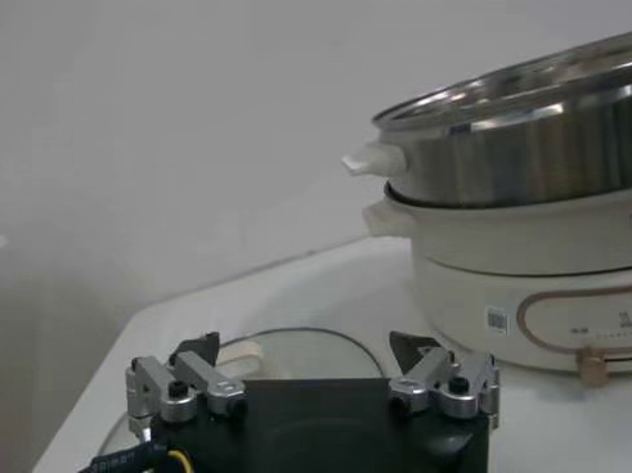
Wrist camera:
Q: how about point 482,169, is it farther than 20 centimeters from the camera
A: Yes.
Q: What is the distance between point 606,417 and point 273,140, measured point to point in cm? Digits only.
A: 55.2
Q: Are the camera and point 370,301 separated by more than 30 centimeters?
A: Yes.
